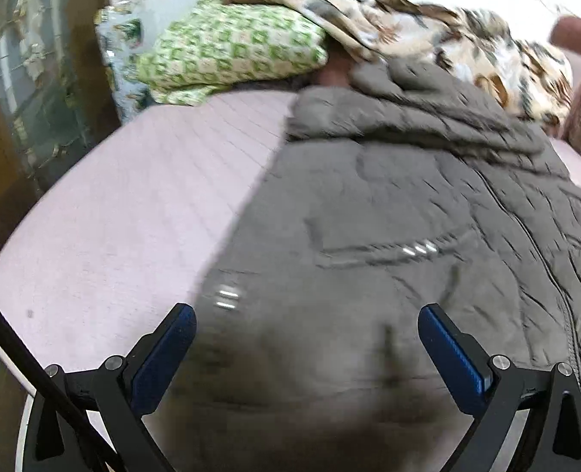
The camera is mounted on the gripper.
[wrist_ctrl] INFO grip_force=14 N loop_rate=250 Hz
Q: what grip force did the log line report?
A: 14 N
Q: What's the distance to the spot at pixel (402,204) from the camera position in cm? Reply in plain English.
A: The depth of the spot at pixel (402,204) is 20.3 cm.
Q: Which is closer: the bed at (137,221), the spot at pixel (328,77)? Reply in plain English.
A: Depth-wise, of the bed at (137,221) and the spot at pixel (328,77), the nearer is the bed at (137,221).
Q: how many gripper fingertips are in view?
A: Two gripper fingertips are in view.
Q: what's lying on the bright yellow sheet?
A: The sheet is pale pink, not yellow; a dark grey garment is on it.
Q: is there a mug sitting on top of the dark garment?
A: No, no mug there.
